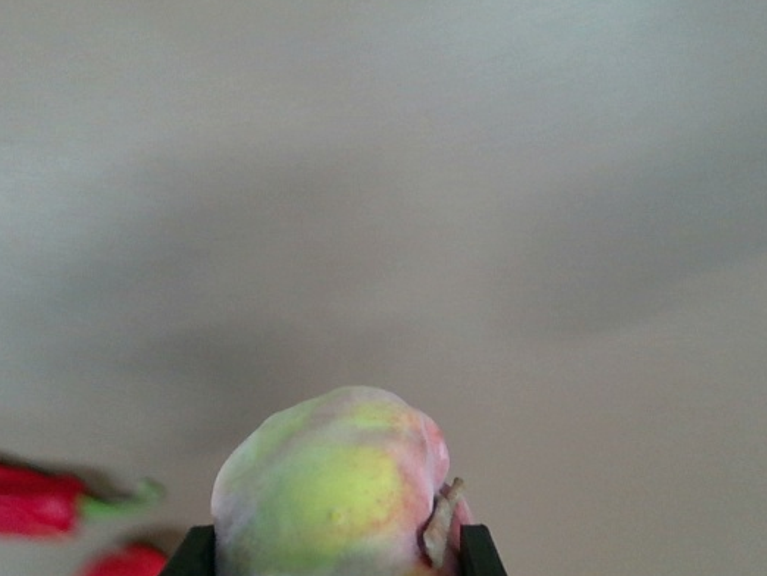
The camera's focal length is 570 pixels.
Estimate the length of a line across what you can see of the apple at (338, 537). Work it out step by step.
Actual span ~ 6.1 cm
Edge pixels: (216, 537), (459, 537)
Apparent span = 459 - 216 = 243 px
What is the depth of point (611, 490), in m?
0.393
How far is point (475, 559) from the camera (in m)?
0.133
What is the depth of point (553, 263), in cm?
33.1
